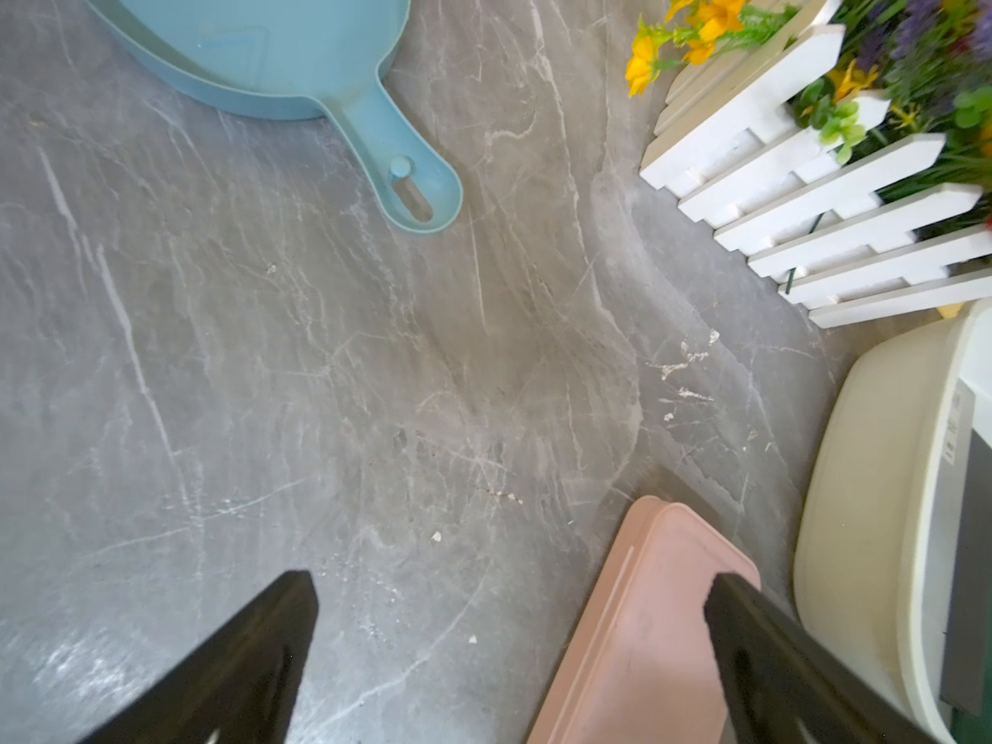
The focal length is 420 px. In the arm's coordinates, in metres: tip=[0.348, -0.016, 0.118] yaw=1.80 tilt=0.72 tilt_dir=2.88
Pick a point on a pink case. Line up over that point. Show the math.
Pink case: pixel (634, 688)
Spot straight below the gripper: (413, 509)
Gap right in the picture ≈ 0.110 m
Gap up in the picture ≈ -0.086 m
Picture right, in the arm's axes = (cos(yaw), sin(yaw)) = (cos(1.80), sin(1.80)) = (-0.227, 0.974)
Picture up, in the arm's axes = (-sin(yaw), cos(yaw)) = (-0.974, -0.227)
Move = gap right × picture right + gap up × picture up = 0.110 × (-0.227, 0.974) + (-0.086) × (-0.974, -0.227) = (0.059, 0.127) m
Goal = tip + move = (0.348, -0.016) + (0.059, 0.127) = (0.407, 0.111) m
Length of the move = √(0.059² + 0.127²) = 0.140 m
Lined up to begin with (within 0.02 m)? 0.140 ≥ 0.02, so no
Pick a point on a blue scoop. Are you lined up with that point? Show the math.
Blue scoop: pixel (266, 57)
Spot straight below the gripper: (413, 509)
Gap right in the picture ≈ -0.074 m
Gap up in the picture ≈ 0.200 m
Picture right, in the arm's axes = (cos(yaw), sin(yaw)) = (cos(1.80), sin(1.80)) = (-0.227, 0.974)
Picture up, in the arm's axes = (-sin(yaw), cos(yaw)) = (-0.974, -0.227)
Move = gap right × picture right + gap up × picture up = -0.074 × (-0.227, 0.974) + 0.200 × (-0.974, -0.227) = (-0.178, -0.117) m
Goal = tip + move = (0.348, -0.016) + (-0.178, -0.117) = (0.170, -0.133) m
Length of the move = √((-0.178)² + (-0.117)²) = 0.213 m
Lined up (within 0.02 m)? 0.213 ≥ 0.02, so no
